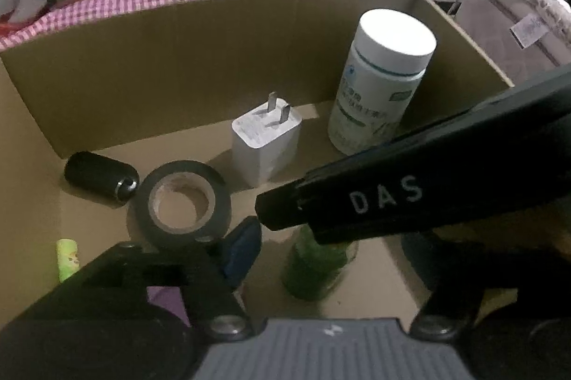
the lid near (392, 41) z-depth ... 21.5 cm
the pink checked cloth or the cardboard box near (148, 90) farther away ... The pink checked cloth
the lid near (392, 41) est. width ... 5.1 cm
